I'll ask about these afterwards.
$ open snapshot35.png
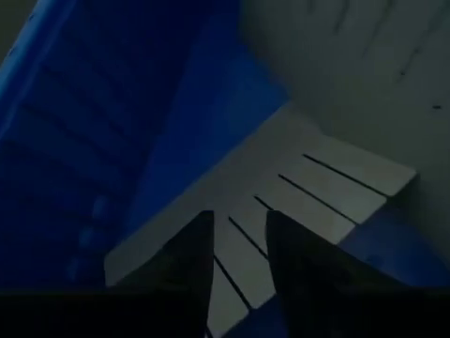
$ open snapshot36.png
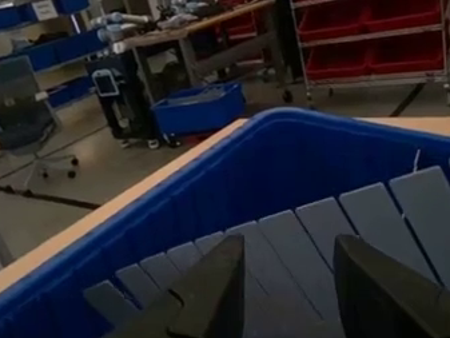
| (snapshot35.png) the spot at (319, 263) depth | 7.0 cm. |
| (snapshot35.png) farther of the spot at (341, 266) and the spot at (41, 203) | The spot at (41, 203). |
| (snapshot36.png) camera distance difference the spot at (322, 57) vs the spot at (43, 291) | 335.4 cm. |
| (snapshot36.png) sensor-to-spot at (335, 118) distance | 59.5 cm. |
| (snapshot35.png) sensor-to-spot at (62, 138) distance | 23.0 cm. |
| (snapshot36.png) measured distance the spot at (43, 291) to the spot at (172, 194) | 16.0 cm. |
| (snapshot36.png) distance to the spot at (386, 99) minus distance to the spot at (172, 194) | 297.1 cm. |
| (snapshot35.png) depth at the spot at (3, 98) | 19.0 cm. |
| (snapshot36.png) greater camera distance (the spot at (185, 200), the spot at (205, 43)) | The spot at (205, 43). |
